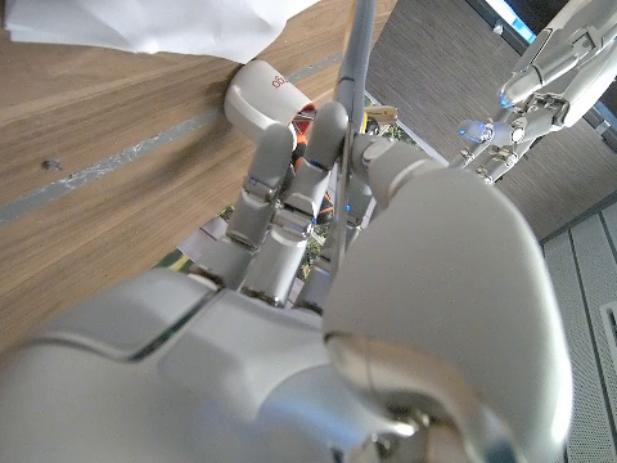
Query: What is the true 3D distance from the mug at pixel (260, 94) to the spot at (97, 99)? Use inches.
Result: Roughly 6.6 inches.
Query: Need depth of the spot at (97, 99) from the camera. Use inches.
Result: Roughly 10.2 inches.
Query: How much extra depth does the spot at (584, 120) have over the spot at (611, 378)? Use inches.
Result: Roughly 16.9 inches.
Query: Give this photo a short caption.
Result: Robot hand gripping a thin grey object
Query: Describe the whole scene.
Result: A silvery robotic hand fills the foreground, holding a long, thin grey object between its thumb and fingers. Beyond it is a wood-grain surface with a grey strip, a crumpled white sheet and a white cup-like object with red markings. Another robotic hand is visible at the upper right, above a grey floor.
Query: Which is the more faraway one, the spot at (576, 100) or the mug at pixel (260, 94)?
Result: The mug at pixel (260, 94).
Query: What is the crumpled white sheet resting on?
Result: It is resting on the wood-grain surface.
